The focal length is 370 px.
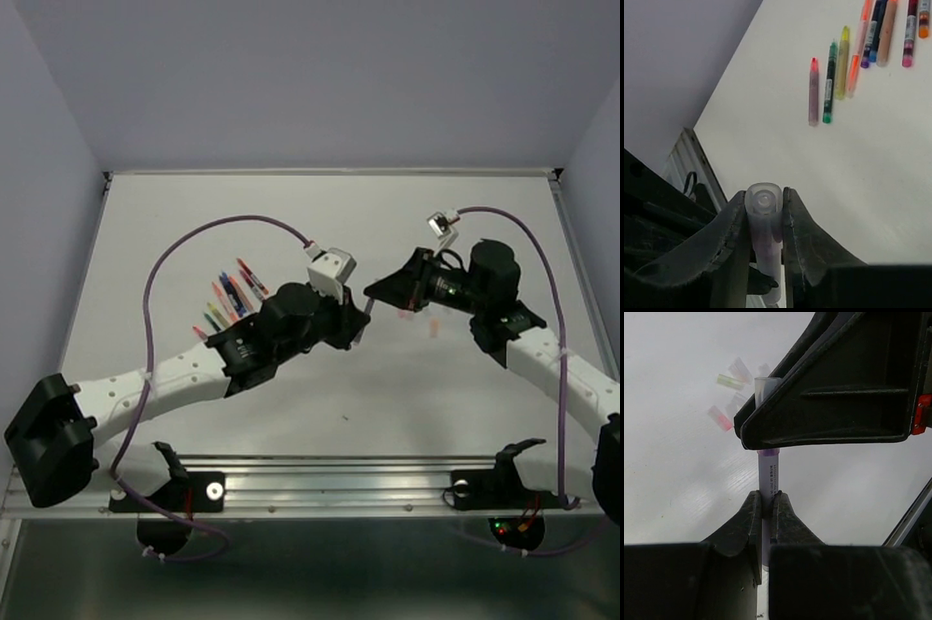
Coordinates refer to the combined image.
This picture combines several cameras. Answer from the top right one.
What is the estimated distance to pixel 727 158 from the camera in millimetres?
632

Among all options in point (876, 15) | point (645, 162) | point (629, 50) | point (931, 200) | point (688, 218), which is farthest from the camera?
point (645, 162)

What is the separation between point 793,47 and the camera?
577 mm

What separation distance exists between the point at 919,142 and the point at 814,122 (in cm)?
15.9

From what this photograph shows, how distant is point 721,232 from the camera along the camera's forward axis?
0.097 m

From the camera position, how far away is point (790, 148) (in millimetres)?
505

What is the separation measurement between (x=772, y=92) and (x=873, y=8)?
199 millimetres

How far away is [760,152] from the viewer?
55.8 cm

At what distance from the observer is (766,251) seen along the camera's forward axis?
0.161 meters

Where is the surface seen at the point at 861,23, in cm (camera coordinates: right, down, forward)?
(10.6, -16.6, 46.4)

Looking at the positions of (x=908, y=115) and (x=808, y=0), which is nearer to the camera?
(x=908, y=115)

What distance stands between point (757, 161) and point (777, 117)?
0.072 m

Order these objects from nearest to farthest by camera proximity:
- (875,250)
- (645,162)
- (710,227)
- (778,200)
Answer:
(710,227) → (778,200) → (875,250) → (645,162)

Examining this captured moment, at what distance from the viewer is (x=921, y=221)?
0.327 metres

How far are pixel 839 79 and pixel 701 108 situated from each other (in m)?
0.440

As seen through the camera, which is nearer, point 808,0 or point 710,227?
point 710,227

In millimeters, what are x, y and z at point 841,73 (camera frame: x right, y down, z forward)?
(79, -101, 461)

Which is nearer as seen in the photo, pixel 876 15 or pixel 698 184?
pixel 876 15

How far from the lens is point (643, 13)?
67.4 centimetres

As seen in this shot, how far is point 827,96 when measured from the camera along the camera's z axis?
0.473m

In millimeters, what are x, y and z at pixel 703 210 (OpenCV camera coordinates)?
(-36, 28, 181)

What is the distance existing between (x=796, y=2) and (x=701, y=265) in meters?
0.602

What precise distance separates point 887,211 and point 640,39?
570 mm
